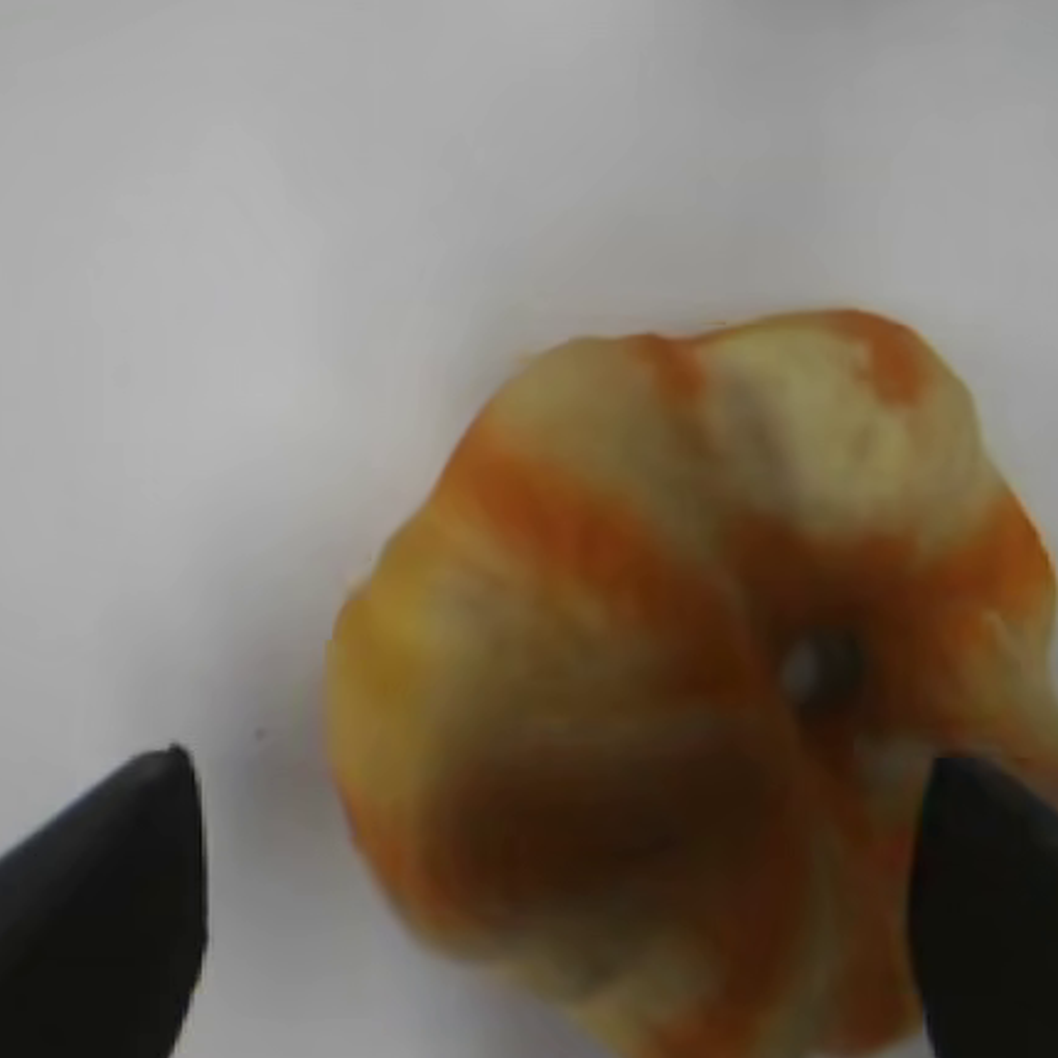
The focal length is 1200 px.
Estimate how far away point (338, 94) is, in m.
0.164
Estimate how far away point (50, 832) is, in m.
0.100
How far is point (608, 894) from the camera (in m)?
0.135
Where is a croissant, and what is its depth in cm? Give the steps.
Pixel: (702, 695)
Opposite edges: (524, 984), (926, 345)
Size in pixels = √((926 − 524)² + (984 − 345)²) = 755 px
Physical size ≈ 9.3 cm
Distance = focal length × physical size ÷ size in pixels = 1200 × 9.3 ÷ 755 = 14.8 cm
